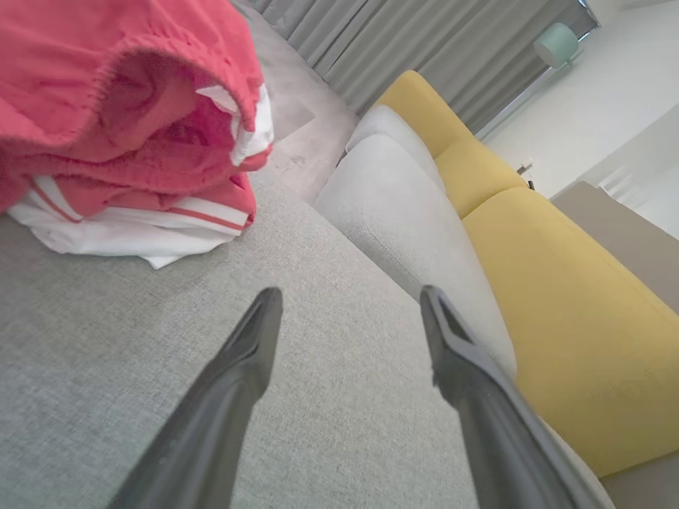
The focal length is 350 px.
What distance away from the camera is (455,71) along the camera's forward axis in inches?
129.74

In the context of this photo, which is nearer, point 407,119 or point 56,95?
point 56,95

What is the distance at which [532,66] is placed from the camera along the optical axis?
3.216 m

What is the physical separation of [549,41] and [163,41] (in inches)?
137.72

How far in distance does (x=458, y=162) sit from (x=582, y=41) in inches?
81.53

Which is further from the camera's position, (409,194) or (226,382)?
(409,194)

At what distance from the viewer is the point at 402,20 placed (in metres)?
3.158

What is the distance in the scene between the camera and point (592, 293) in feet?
2.833

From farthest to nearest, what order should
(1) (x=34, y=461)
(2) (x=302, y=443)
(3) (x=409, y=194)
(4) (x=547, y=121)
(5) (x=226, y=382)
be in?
(4) (x=547, y=121)
(3) (x=409, y=194)
(2) (x=302, y=443)
(1) (x=34, y=461)
(5) (x=226, y=382)

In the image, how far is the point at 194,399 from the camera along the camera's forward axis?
67mm

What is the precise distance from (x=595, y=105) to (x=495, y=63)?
1.435m

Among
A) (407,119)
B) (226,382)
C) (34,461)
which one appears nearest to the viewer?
(226,382)

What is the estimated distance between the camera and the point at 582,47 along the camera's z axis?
2928 millimetres

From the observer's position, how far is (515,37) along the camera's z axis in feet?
10.239

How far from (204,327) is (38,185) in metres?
0.105

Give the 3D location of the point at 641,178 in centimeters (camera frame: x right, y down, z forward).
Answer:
(153.2, -38.9, 167.9)

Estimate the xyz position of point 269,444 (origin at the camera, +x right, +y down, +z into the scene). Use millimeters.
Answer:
(-38, 103, 182)

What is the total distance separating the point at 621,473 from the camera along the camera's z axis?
0.795m

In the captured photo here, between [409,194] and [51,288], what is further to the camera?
[409,194]

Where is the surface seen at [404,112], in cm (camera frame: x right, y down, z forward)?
(52.8, -115.4, 283.7)

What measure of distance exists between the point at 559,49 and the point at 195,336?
11.609ft

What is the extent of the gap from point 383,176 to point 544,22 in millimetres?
3293

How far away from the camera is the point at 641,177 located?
1.679 m
